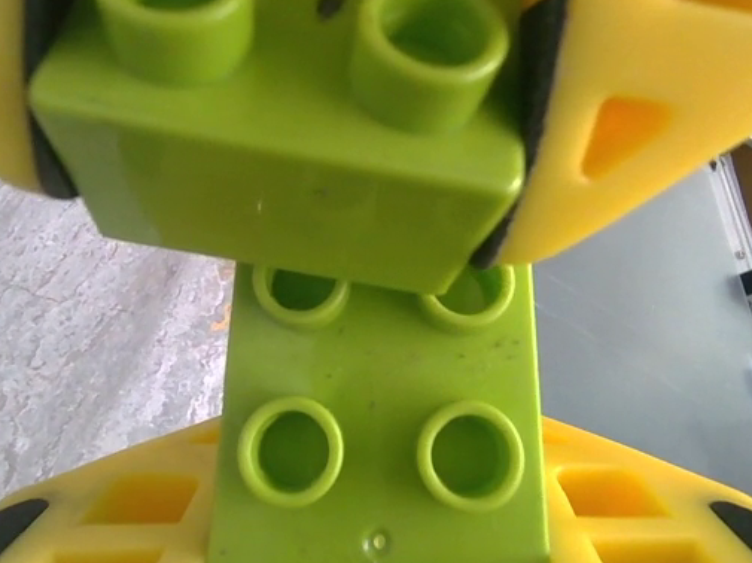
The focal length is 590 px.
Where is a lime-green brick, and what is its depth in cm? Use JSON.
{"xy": [374, 362], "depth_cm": 5.6}
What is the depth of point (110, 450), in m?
0.214
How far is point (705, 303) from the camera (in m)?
0.602
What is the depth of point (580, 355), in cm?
42.3
